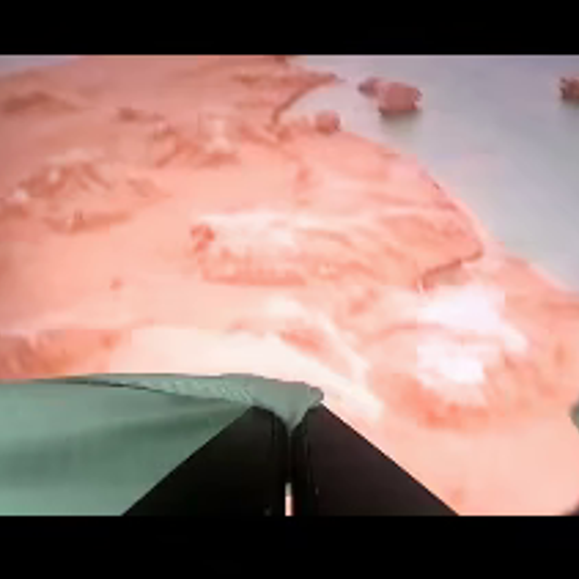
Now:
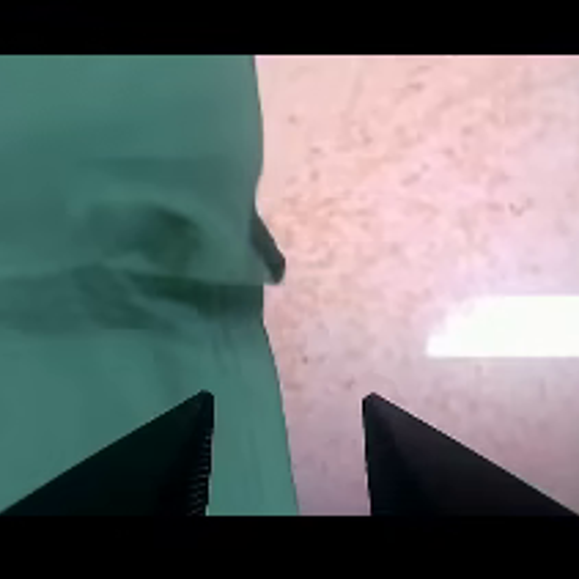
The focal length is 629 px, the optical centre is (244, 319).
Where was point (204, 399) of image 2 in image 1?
on the gripper
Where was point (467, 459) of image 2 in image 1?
on the gripper
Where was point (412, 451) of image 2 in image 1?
on the gripper
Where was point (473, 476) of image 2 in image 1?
on the gripper
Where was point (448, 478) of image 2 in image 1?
on the gripper
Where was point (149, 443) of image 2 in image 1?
on the gripper
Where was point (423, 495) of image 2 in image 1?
on the gripper
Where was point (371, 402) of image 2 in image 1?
on the gripper
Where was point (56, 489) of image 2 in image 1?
on the gripper
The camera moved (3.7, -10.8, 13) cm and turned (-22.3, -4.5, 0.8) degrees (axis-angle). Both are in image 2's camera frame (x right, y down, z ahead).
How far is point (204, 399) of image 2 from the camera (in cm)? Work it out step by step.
Match in image 1: it moves with the camera, so can't triangulate
Estimated depth ≈ 16.0 cm
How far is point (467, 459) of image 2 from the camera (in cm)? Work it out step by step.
Match in image 1: it moves with the camera, so can't triangulate
Estimated depth ≈ 12.0 cm
